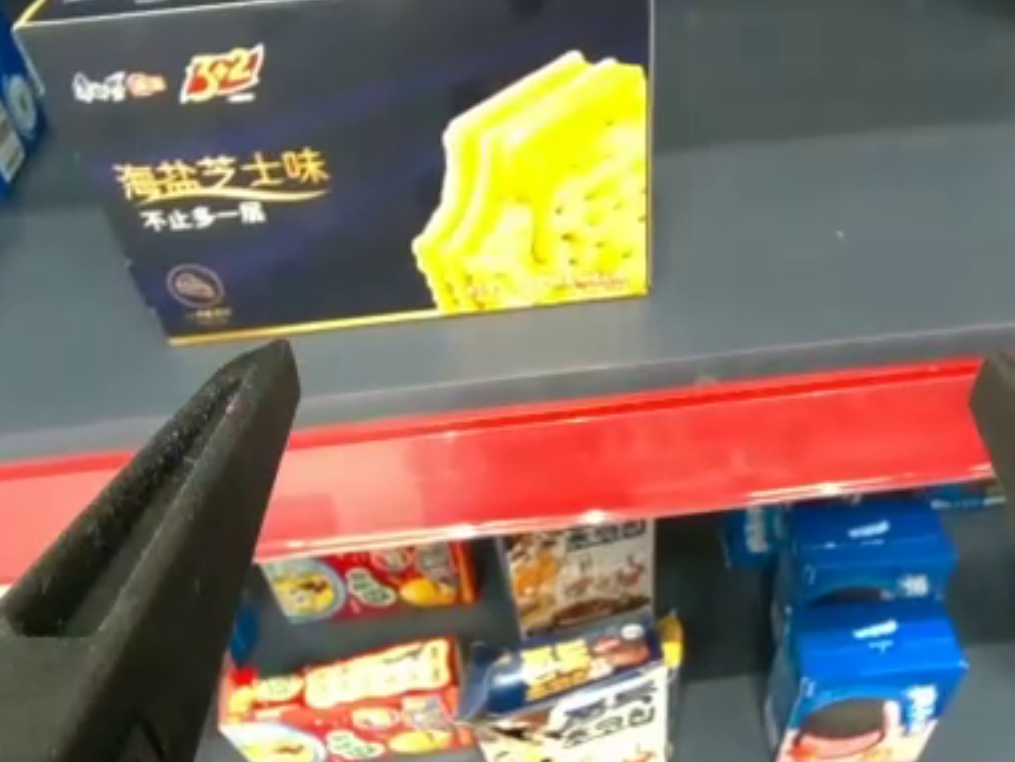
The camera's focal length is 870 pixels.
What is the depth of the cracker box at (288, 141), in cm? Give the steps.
Real size ≈ 13.7 cm
Opposite edges: (82, 160), (645, 109)
Size in the image = √((645 − 82)² + (160 − 109)²) = 565 px
Depth = focal length × real size ÷ size in the image = 870 × 13.7 ÷ 565 = 21.1 cm
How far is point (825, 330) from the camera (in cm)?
25.1
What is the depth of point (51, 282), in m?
0.280
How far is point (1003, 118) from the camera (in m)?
0.332
